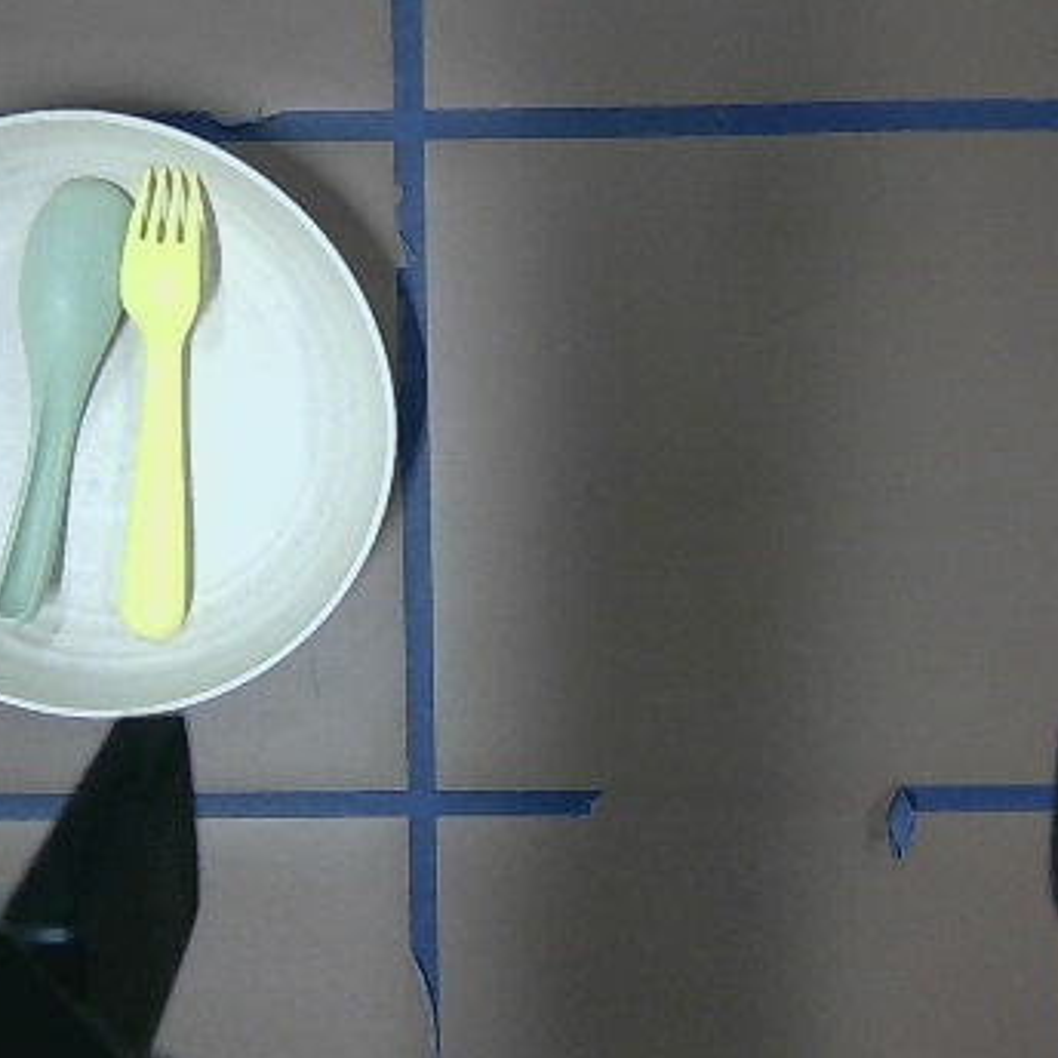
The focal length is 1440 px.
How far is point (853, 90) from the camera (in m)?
0.46
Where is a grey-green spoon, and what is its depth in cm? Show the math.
Location: (72, 309)
Edge pixels: (46, 589), (80, 181)
Size in pixels = √((80 - 46)² + (589 - 181)²) = 409 px
Physical size ≈ 14.2 cm
Depth = focal length × physical size / size in pixels = 1440 × 14.2 / 409 = 50.0 cm
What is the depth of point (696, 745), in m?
0.51
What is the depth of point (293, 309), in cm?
47.9
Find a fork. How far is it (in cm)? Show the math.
Location: (161, 281)
Edge pixels: (163, 170), (163, 635)
Size in pixels = 635 - 170 = 465 px
Physical size ≈ 15.6 cm
Depth = focal length × physical size / size in pixels = 1440 × 15.6 / 465 = 48.3 cm
